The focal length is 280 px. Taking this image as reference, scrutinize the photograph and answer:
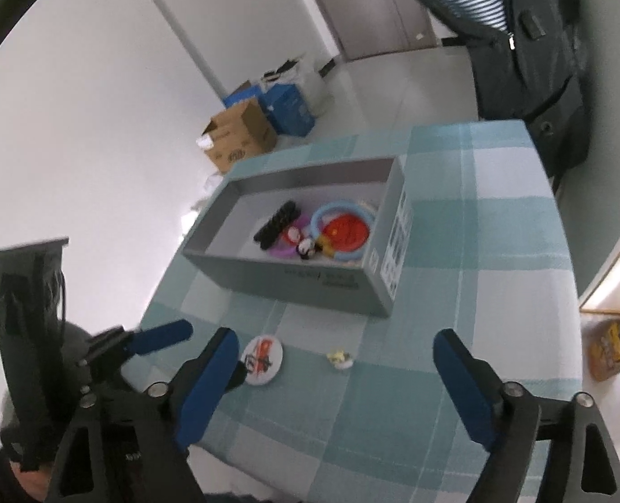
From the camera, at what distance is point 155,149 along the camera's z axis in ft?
3.11

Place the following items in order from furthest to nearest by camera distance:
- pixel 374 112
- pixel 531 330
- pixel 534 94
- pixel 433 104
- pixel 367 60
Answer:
1. pixel 367 60
2. pixel 374 112
3. pixel 433 104
4. pixel 534 94
5. pixel 531 330

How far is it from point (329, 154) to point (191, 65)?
1139mm

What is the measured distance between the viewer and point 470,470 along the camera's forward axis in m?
0.10

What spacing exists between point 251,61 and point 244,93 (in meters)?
0.42

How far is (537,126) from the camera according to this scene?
227 millimetres

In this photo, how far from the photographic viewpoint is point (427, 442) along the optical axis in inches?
4.62

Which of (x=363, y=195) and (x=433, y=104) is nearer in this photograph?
(x=363, y=195)

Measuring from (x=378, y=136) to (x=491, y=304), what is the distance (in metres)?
0.25

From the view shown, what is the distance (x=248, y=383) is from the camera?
188mm

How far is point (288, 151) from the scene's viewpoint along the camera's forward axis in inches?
15.58

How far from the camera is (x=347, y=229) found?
0.23 metres

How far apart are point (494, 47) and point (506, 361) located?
358mm

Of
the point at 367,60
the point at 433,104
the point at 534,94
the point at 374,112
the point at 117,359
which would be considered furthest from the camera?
the point at 367,60

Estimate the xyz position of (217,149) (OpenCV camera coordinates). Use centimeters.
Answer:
(-39.2, -42.2, 105.7)

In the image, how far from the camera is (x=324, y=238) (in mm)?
218

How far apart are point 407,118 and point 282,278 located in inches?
45.97

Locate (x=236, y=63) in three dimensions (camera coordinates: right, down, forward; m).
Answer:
(-0.429, -1.020, 1.225)

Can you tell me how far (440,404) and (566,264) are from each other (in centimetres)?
12.8

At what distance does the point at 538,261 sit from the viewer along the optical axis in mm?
143

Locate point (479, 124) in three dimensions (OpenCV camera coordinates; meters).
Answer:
(0.191, -0.149, 0.252)

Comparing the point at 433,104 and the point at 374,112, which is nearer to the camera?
the point at 433,104

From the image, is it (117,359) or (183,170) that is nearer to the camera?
(117,359)
